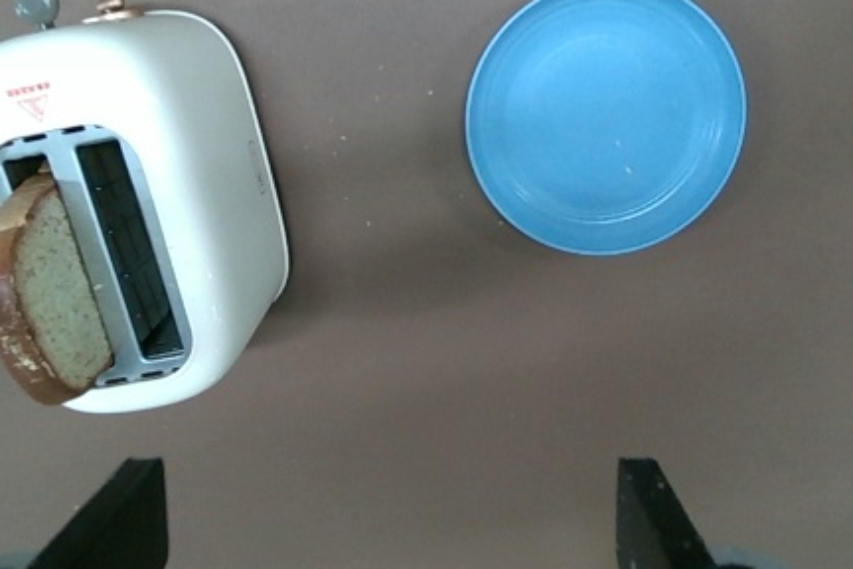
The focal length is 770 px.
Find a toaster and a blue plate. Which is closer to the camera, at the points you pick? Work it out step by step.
Toaster: pixel (127, 101), depth: about 40.1 cm
Blue plate: pixel (605, 101), depth: about 55.1 cm
Compare the depths: 40.1 < 55.1
Closer to the camera: toaster
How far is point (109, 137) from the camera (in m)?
0.41
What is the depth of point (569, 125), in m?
0.56
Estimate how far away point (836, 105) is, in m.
0.56
